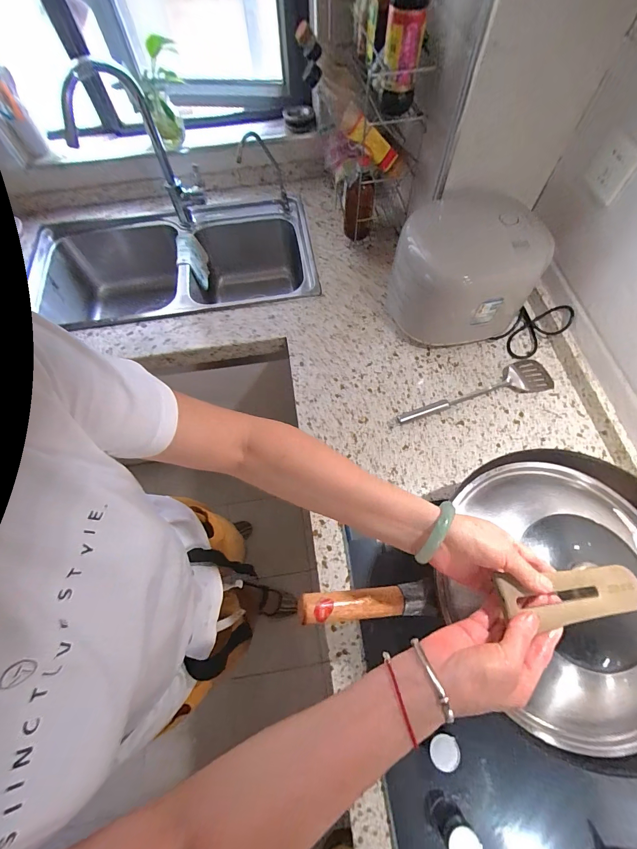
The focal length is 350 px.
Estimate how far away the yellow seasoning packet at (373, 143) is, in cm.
70.9
